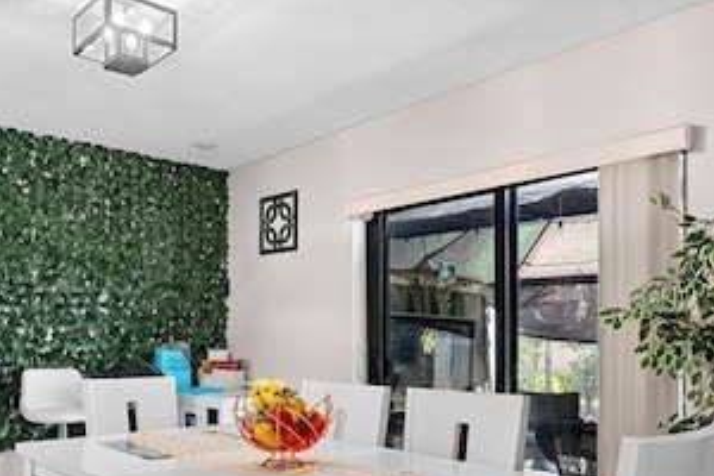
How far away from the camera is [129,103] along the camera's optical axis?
390 cm

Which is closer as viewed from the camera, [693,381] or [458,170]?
[693,381]

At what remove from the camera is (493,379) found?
3721mm

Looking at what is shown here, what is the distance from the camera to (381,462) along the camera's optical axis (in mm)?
2132

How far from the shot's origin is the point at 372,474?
1940 mm

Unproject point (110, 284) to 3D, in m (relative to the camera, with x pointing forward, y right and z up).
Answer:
(4.60, -1.73, -0.33)

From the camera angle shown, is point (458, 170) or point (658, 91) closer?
point (658, 91)

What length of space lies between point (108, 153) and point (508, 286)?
2.84m

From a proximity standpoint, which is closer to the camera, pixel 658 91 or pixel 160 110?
pixel 658 91

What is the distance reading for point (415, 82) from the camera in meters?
3.80

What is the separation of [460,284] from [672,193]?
1.22 metres

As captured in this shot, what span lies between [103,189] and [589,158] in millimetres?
3082

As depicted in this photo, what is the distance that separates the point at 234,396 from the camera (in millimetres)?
4420

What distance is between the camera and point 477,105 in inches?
151

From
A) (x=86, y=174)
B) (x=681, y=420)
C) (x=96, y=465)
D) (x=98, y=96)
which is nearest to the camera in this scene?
(x=96, y=465)

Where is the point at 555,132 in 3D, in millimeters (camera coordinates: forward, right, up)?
(3493, 900, 469)

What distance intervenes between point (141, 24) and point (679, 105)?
7.16 feet

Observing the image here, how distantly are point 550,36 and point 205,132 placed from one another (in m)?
2.14

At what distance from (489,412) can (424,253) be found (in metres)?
1.92

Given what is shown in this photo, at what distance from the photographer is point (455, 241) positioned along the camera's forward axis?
406 cm

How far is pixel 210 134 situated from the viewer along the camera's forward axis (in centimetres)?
451

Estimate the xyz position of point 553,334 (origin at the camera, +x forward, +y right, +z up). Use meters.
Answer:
(3.55, 0.95, -0.50)

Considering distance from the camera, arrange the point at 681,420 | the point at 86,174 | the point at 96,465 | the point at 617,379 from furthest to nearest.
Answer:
the point at 86,174, the point at 617,379, the point at 681,420, the point at 96,465
